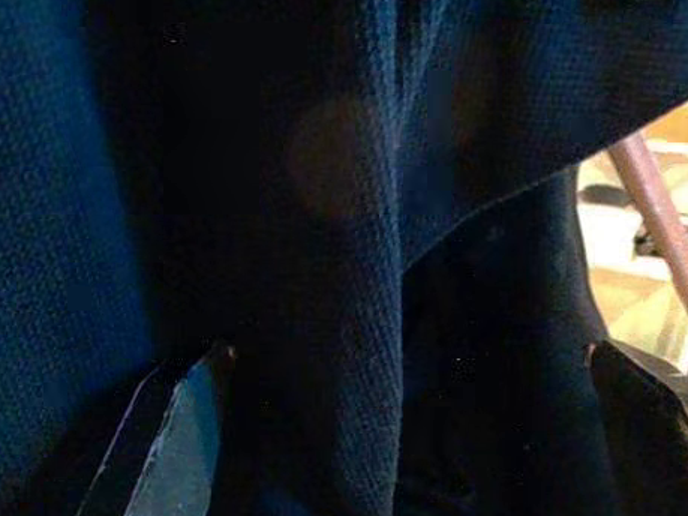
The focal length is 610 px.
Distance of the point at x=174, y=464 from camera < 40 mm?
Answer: no
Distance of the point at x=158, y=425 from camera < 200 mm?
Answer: yes
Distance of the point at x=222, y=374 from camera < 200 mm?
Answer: yes
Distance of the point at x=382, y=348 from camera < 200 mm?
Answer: yes
